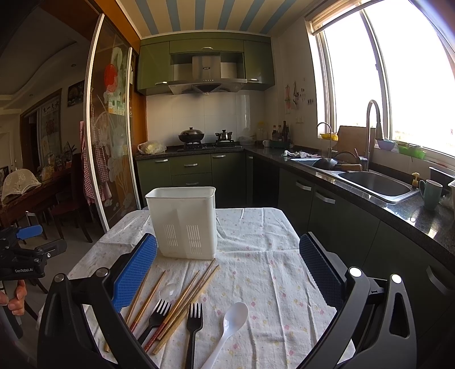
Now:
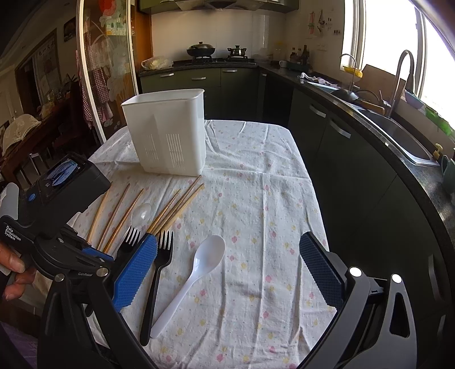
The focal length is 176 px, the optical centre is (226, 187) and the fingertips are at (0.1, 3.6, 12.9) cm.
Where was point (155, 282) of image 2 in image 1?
[192, 343]
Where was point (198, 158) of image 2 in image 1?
[213, 245]
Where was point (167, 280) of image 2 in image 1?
[202, 341]
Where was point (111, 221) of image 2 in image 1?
[138, 296]
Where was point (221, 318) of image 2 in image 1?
[254, 362]
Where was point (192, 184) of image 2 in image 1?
[208, 266]
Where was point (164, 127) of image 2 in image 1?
[185, 220]
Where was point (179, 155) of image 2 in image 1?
[197, 242]
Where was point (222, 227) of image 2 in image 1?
[241, 296]
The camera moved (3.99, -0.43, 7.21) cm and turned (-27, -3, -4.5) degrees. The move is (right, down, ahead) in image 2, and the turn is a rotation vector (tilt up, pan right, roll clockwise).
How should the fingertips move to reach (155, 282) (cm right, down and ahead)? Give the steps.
In image 1: (192, 343)
Lens distortion: too large to triangulate
Depth by eye ≈ 19.1 cm
Right of the camera ≈ -9.2 cm
Down from the camera ≈ 12.3 cm
From the fingertips = (right, down, depth) - fingertips = (-9.2, 12.3, 19.1) - (0.1, 3.6, 12.9) = (-9.3, 8.7, 6.2) cm
Would the fingertips close on that exact spot? no
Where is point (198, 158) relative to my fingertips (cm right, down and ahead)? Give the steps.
In image 1: (213, 245)
Lens distortion: small
Without the rotation = (213, 245) rotated by (27, 3, 4.5) degrees = (222, 159)
Parallax in x = 222 - 198 = 24 px
Pixels from centre = 222 - 226 = -4 px
Depth = (focal length * move right - pixels from centre * move ahead) / parallax = (176 * 3.99 - (-4) * 7.21) / 24 = (702.24 - (-28.84)) / 24 = 731.08 / 24 = 30.5 cm
Right of the camera = (x - centre x) * depth / focal length = (198 - 226) * 30.5 / 176 = -4.9 cm
Down from the camera = (y - centre y) * depth / focal length = (158 - 187) * 30.5 / 176 = -5.0 cm
From the fingertips = (right, down, depth) - fingertips = (-4.9, -5.0, 30.5) - (0.1, 3.6, 12.9) = (-5.0, -8.6, 17.6) cm
Would the fingertips close on that exact spot? no
